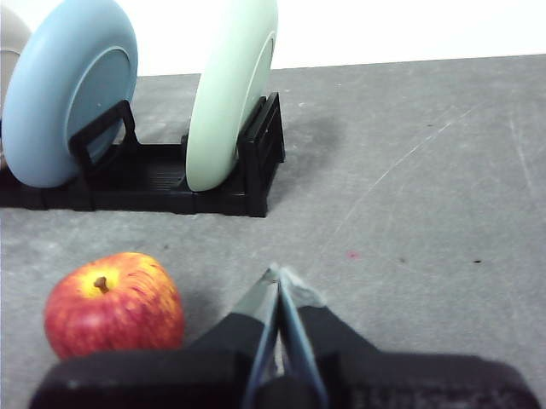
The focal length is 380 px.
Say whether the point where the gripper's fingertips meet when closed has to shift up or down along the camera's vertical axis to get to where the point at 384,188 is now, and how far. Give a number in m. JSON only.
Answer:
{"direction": "up", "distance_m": 0.040}

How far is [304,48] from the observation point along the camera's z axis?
2.392ft

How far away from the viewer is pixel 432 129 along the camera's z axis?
1.544ft

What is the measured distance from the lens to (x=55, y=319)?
201 millimetres

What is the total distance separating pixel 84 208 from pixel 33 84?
139 mm

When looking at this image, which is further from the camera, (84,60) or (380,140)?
(380,140)

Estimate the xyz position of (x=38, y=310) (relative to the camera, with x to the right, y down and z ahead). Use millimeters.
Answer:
(-179, 80, 286)

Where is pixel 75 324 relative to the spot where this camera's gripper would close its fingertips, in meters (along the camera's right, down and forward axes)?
(-0.104, 0.036, 0.063)

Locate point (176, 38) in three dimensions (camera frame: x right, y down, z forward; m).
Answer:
(-0.203, -0.323, 0.756)

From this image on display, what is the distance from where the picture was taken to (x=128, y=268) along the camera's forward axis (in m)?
0.223

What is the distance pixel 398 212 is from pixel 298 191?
0.101 meters

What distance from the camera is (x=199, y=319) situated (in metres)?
0.267

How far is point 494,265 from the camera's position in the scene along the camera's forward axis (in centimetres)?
28.1

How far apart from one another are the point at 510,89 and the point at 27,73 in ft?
1.897

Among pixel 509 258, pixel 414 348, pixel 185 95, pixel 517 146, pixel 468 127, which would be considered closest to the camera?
pixel 414 348

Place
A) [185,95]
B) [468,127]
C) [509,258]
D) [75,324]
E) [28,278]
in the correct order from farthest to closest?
1. [185,95]
2. [468,127]
3. [28,278]
4. [509,258]
5. [75,324]

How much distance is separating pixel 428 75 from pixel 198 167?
1.592 ft

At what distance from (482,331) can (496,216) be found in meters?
0.124

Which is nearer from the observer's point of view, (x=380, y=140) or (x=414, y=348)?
(x=414, y=348)

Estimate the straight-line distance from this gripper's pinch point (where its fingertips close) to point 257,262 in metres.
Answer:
0.178

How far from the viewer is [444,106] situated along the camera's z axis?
523 millimetres

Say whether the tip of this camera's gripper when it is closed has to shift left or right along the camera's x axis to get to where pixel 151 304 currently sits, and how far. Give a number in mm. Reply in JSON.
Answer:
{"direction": "left", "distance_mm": 70}

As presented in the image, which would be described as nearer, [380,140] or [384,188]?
[384,188]

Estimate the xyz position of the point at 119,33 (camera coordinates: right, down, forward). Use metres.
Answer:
(-0.152, -0.161, 0.365)

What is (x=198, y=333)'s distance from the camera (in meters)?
0.259

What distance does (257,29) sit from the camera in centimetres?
28.5

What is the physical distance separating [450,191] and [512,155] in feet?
0.326
